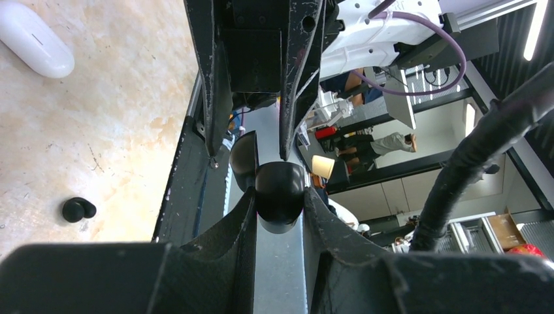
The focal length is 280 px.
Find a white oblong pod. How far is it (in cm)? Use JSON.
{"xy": [33, 39], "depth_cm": 23.9}
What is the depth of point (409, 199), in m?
4.300
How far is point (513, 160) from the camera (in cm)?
364.1
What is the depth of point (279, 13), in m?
0.187
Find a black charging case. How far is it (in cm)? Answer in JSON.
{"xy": [278, 192], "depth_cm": 12.6}
